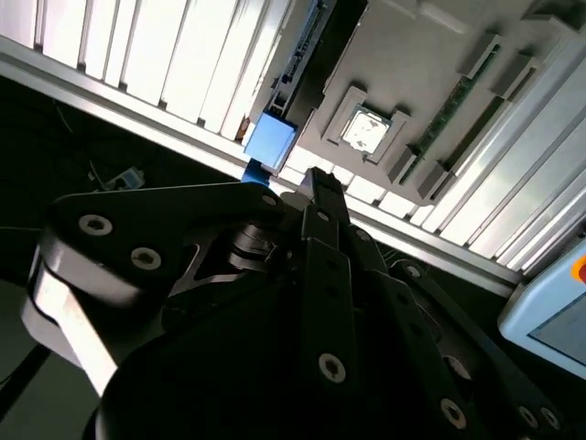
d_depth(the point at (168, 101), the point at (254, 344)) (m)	0.276
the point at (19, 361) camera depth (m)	1.354
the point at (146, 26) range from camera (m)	0.315
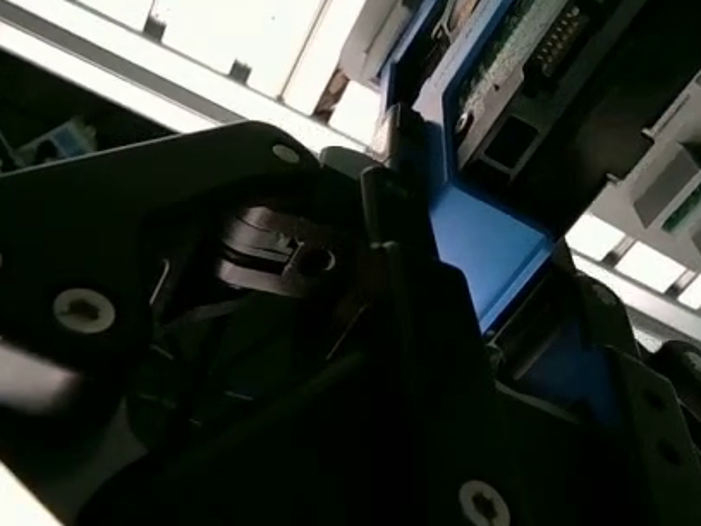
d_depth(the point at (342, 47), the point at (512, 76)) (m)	0.162
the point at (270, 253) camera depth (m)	0.109
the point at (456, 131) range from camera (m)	0.137
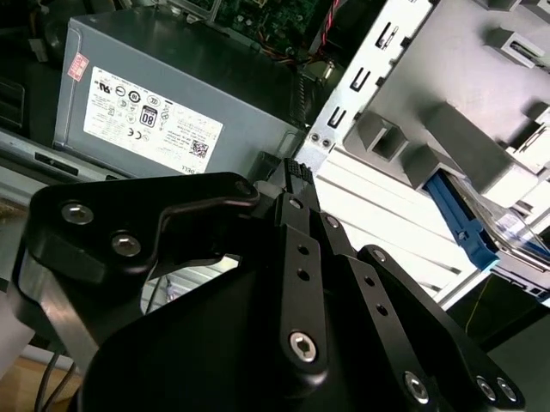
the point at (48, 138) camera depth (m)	0.232
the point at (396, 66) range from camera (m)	0.321
